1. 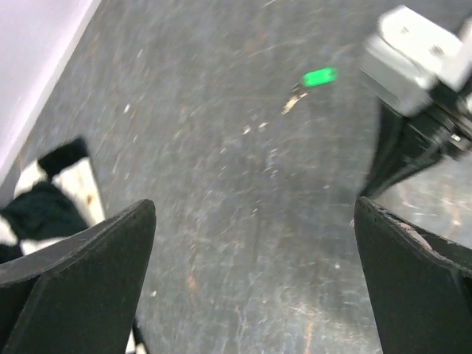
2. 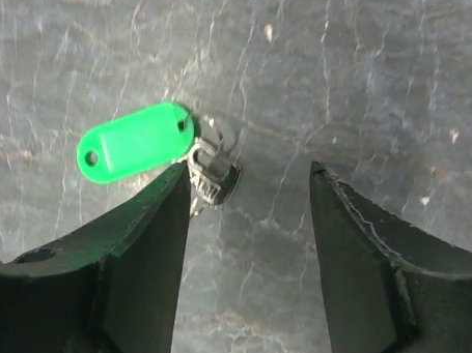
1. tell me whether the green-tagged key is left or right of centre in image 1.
right
